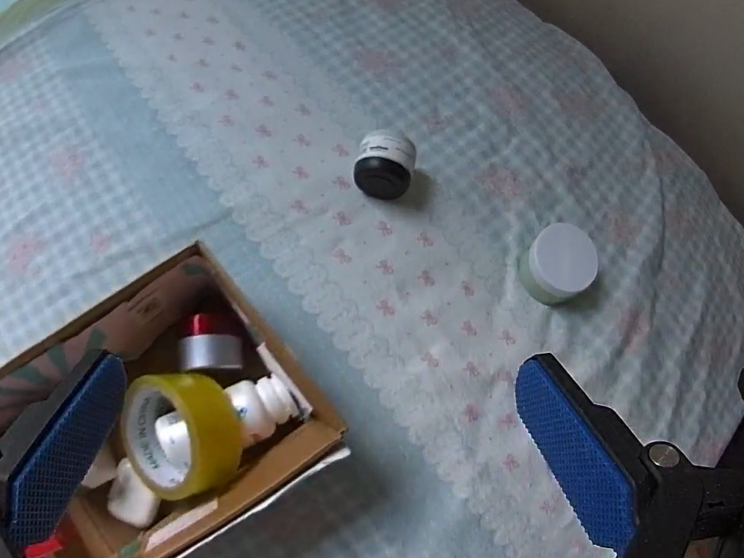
What's the minimum gripper opening that fits around the small black-capped jar at column 384, row 162?
0.052 m
Measure the small white bottle at column 259, row 406 to the silver-and-red roll at column 211, row 346, straight line.
0.057 m
So how far away from us is the small black-capped jar at column 384, row 162 in this picture?
0.408 m
How far is it from the small black-capped jar at column 384, row 162 over to the bed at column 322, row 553?
0.341 m
What's the spatial distance between the flat white-lidded jar at column 561, row 262 and the cardboard box at column 235, row 501?
0.335 m
